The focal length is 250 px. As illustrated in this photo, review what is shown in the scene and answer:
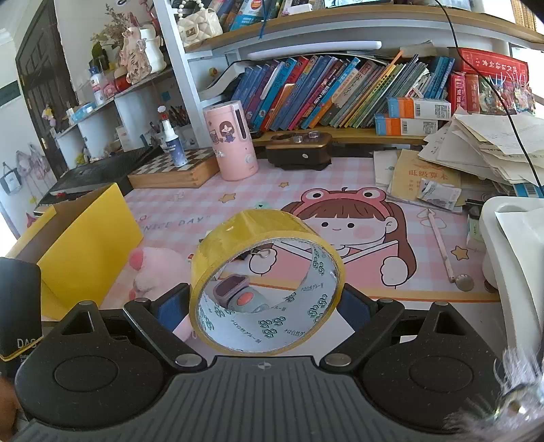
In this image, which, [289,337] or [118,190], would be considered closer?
[289,337]

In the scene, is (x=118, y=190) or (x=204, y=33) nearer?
(x=118, y=190)

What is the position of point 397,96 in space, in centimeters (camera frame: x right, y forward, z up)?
(30.0, 45.4, 28.7)

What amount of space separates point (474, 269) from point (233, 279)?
271 millimetres

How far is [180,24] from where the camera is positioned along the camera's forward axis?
46.6 centimetres

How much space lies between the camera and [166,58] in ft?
1.863

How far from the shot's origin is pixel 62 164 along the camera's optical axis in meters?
1.743

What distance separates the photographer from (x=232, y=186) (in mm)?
514

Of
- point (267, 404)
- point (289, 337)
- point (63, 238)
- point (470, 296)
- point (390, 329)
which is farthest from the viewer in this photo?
point (63, 238)

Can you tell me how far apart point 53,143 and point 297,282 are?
248.3cm

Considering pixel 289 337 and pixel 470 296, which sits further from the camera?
pixel 470 296

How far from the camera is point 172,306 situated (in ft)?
0.340

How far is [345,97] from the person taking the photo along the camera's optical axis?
518 millimetres

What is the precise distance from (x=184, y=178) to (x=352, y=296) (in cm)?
51.0

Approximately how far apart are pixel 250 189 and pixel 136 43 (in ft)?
1.785

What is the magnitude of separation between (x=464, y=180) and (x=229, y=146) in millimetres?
452

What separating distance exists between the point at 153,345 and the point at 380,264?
26.1 centimetres

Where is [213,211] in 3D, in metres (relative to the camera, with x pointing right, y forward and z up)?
(-0.087, 0.449, 0.025)

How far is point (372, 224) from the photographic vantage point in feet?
1.058

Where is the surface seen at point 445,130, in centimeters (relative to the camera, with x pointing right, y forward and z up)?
(37.5, 39.3, 19.5)

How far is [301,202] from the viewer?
1.332ft

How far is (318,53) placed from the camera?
0.472 m

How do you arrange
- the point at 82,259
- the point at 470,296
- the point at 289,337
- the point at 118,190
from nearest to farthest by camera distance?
the point at 289,337
the point at 470,296
the point at 82,259
the point at 118,190
